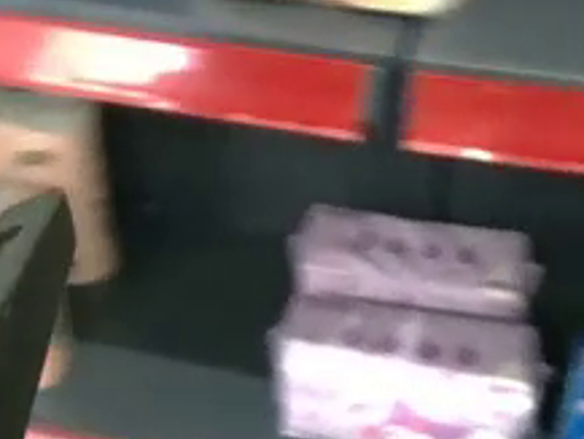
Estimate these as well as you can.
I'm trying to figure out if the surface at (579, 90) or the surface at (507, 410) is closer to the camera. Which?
surface at (579, 90)

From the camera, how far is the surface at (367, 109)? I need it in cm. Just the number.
46.8

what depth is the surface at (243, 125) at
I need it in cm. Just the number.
88.8

